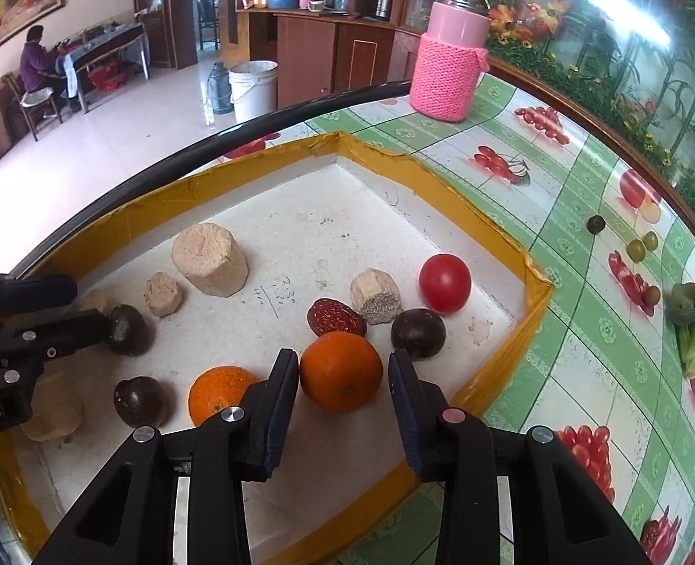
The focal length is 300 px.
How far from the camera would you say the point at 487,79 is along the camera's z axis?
14.67 inches

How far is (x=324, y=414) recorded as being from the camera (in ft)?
0.428

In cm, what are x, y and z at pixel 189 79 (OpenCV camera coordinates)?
(-154.2, -199.2, 217.7)

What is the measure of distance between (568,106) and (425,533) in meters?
1.150

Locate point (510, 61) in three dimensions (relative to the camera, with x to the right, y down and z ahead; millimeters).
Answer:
(600, -798, 762)

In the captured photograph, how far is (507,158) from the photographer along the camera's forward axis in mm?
290

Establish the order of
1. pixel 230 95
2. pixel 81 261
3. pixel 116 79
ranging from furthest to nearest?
pixel 116 79, pixel 230 95, pixel 81 261

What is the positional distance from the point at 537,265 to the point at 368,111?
0.831 feet

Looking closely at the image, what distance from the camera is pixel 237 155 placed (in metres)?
0.230

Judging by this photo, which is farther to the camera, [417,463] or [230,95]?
[230,95]

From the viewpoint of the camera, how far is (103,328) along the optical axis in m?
0.115

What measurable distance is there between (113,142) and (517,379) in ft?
8.156

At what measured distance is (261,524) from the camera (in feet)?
0.319

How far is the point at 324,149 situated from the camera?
0.698ft

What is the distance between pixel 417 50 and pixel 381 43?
16.1cm

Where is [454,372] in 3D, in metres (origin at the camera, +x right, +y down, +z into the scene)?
(0.056, 0.047, 0.147)

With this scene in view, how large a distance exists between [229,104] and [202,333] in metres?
2.033

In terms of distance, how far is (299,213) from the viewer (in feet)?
0.647

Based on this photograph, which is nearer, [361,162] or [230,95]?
[361,162]

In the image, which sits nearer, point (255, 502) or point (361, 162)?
point (255, 502)

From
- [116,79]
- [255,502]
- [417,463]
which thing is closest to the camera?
[417,463]

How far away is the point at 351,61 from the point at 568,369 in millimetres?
1384

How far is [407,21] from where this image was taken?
35.42 inches
